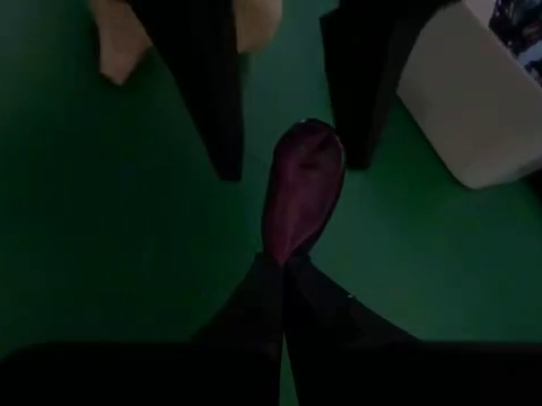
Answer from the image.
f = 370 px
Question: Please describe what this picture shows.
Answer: The dimly lit picture shows an elongated purple object among black gripper parts above a green surface, with a beige object at the upper left and a whitish, round-cornered object at the upper right.

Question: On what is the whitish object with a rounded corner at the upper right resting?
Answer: It is resting on a green surface.

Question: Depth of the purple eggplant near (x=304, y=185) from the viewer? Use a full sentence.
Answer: Relative to the camera, the purple eggplant near (x=304, y=185) sits at a depth of 10.7 cm.

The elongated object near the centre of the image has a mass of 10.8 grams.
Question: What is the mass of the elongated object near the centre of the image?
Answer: Its mass is 10.8 grams.

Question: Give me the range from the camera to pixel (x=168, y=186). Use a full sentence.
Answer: The distance between the lens and pixel (x=168, y=186) is 15.5 cm.

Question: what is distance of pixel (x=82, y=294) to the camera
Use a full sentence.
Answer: Pixel (x=82, y=294) is at a depth of 11.5 cm.

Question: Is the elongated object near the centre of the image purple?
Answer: Yes, it is purple.

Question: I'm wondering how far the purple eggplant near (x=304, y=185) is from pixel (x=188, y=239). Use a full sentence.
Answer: Pixel (x=188, y=239) and the purple eggplant near (x=304, y=185) sit about 6.2 cm from each other.

